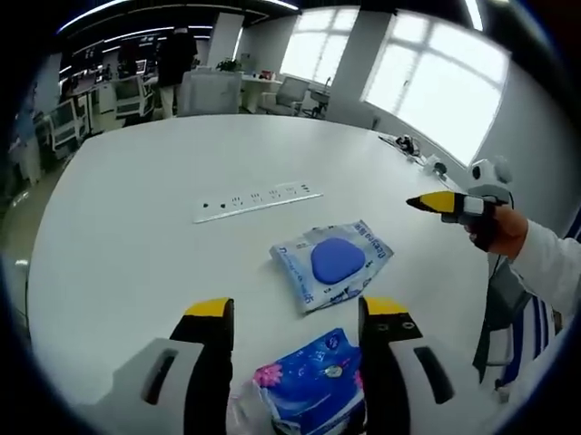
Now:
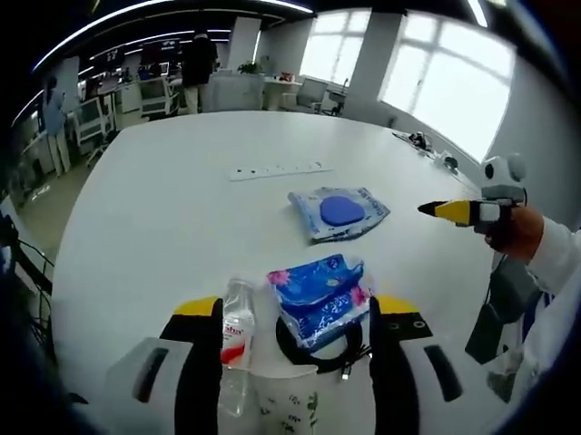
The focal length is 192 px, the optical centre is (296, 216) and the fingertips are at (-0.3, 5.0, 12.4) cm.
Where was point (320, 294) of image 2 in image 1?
[320, 390]
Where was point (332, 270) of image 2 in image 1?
[332, 351]
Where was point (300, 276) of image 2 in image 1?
[293, 367]
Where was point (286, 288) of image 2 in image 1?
[279, 387]
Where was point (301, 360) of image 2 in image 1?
out of view
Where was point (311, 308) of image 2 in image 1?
[311, 413]
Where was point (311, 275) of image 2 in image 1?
[307, 363]
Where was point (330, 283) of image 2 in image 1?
[332, 372]
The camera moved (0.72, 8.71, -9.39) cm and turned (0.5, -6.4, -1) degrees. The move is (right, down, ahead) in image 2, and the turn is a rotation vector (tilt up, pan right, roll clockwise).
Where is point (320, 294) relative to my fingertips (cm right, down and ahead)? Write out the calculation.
In image 1: (320, 390)
Lens distortion: too large to triangulate
Depth ≈ 22.4 cm
Right of the camera ≈ 3.0 cm
Down from the camera ≈ 9.7 cm
From the fingertips = (right, down, depth) - fingertips = (3.0, 9.7, 22.4) - (-0.3, 5.0, 12.4) = (3.3, 4.7, 10.0) cm
Would the fingertips close on that exact spot? no
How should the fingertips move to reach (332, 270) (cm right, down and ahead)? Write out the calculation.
In image 1: (332, 351)
Lens distortion: too large to triangulate
Depth ≈ 27.4 cm
Right of the camera ≈ 5.4 cm
Down from the camera ≈ 8.1 cm
From the fingertips = (right, down, depth) - fingertips = (5.4, 8.1, 27.4) - (-0.3, 5.0, 12.4) = (5.7, 3.1, 15.0) cm
Would the fingertips close on that exact spot? no
